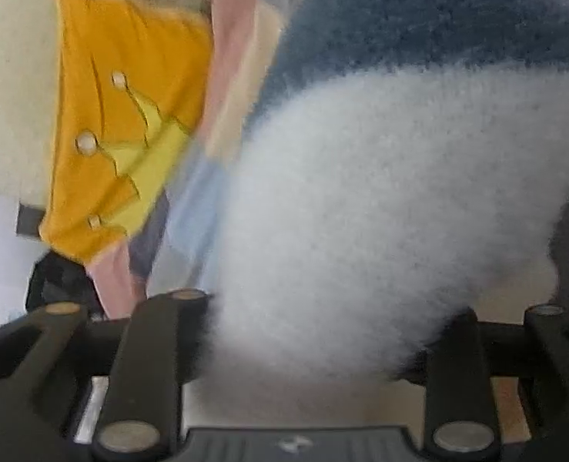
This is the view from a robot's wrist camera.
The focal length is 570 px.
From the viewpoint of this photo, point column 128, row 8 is 0.997 metres away.
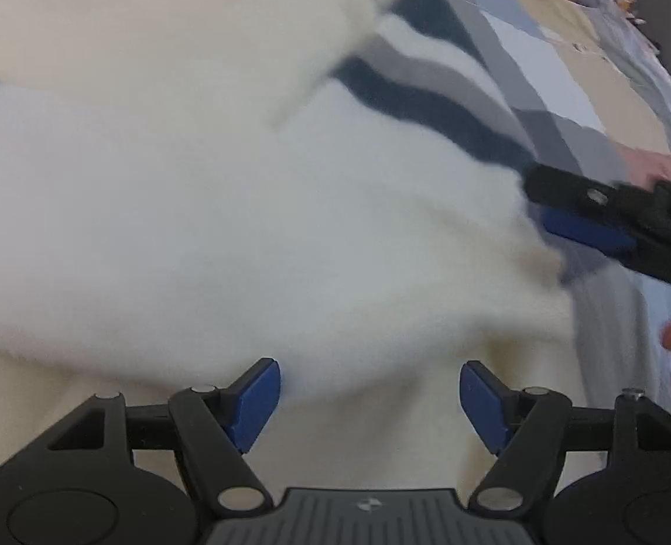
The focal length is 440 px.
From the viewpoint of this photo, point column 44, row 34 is 0.214 metres away.
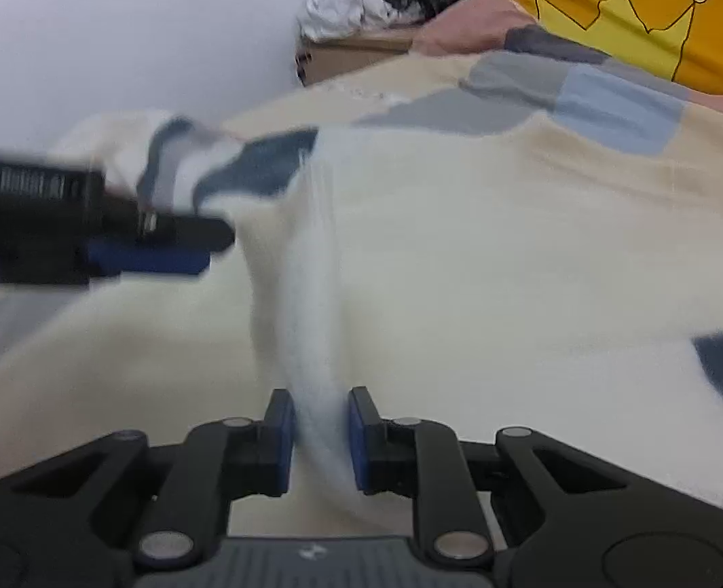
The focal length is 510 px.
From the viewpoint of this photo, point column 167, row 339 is 0.307 metres away.
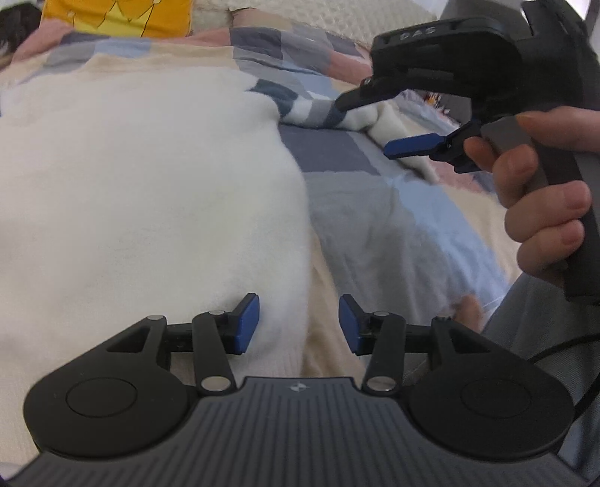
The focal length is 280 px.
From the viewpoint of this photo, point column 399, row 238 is 0.288 metres away.
